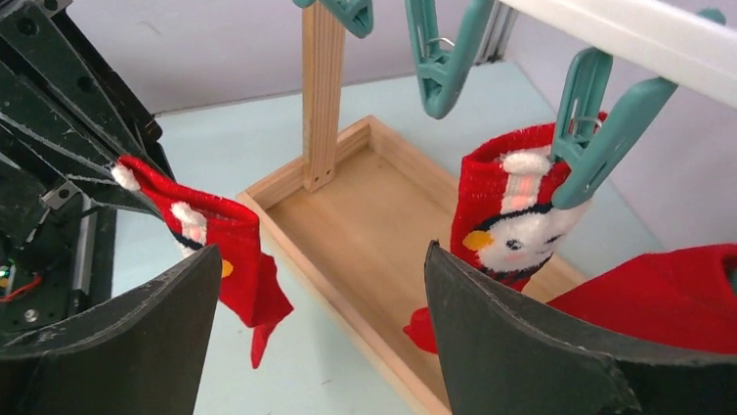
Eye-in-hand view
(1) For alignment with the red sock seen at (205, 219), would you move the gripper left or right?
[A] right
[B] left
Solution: [B] left
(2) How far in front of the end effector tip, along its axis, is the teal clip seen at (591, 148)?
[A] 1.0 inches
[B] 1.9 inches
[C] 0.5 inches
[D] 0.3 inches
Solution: [A] 1.0 inches
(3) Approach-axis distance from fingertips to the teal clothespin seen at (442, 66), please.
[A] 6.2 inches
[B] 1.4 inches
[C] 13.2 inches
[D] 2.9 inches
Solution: [D] 2.9 inches
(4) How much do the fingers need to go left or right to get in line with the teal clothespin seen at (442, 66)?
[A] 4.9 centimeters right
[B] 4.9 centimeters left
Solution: [A] 4.9 centimeters right
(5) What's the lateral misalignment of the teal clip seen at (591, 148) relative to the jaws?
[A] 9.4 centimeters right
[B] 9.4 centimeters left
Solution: [A] 9.4 centimeters right
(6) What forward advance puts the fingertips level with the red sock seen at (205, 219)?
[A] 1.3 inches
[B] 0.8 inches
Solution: [A] 1.3 inches
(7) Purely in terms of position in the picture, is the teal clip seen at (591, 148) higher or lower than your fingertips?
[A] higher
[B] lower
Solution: [A] higher
